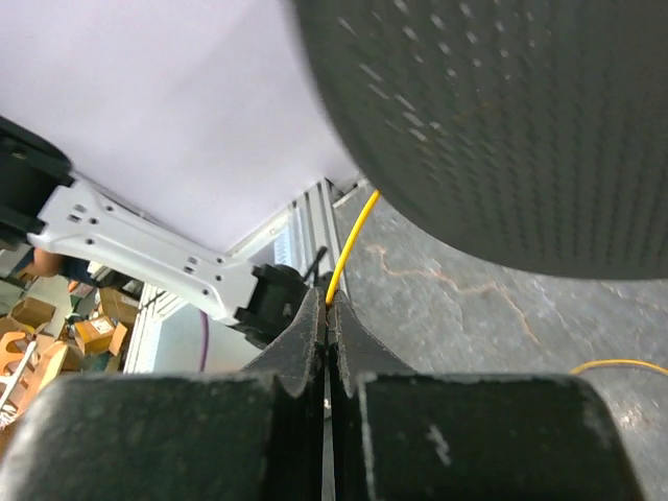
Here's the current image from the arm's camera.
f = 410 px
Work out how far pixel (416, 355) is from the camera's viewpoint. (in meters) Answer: 0.434 m.
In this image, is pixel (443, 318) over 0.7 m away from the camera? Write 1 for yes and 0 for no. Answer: 0
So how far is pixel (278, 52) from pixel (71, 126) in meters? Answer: 0.319 m.
